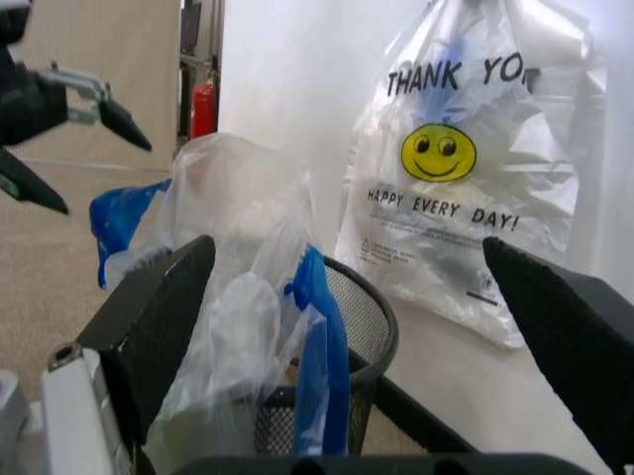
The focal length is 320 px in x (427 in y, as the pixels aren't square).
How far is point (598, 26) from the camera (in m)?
0.369
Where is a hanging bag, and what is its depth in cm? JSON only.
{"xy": [466, 167], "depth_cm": 41.5}
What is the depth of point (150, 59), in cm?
209.4
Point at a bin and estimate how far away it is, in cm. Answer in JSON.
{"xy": [369, 319], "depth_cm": 34.3}
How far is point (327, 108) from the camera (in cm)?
68.9
